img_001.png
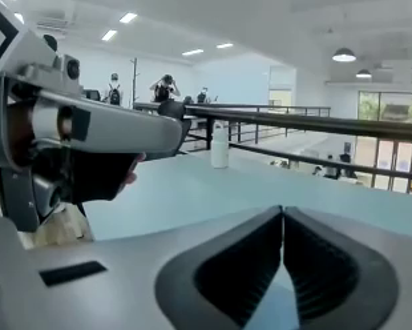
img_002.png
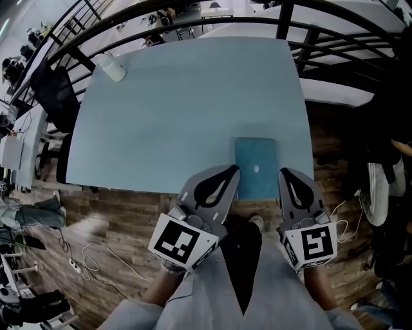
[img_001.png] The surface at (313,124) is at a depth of 869 mm.
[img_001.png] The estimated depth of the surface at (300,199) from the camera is 664 mm.
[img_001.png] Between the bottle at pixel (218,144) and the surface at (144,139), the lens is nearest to the surface at (144,139).
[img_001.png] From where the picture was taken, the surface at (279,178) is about 854 mm away.
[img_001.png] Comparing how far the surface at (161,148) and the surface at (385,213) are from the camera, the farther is the surface at (385,213).
